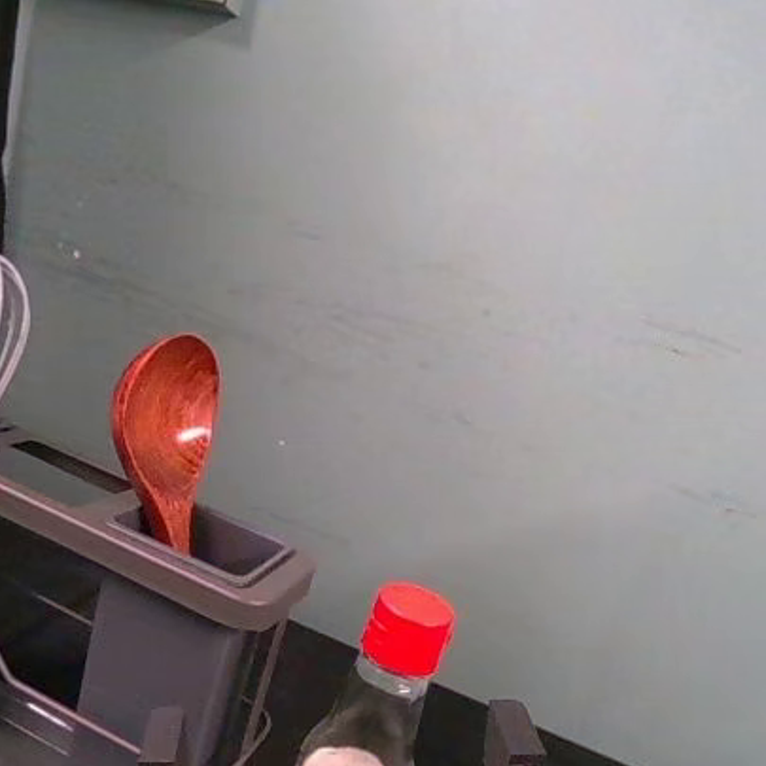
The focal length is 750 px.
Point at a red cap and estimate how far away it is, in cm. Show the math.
Pixel: (411, 623)
Edges: (395, 672), (423, 588)
Size in the image = sqrt((423 - 395)**2 + (672 - 588)**2) = 89 px
True size ~ 3.3 cm
Depth = focal length * true size / size in the image = 750 * 3.3 / 89 = 27.8 cm
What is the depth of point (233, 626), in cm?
26.3
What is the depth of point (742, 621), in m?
0.74
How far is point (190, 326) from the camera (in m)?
0.90
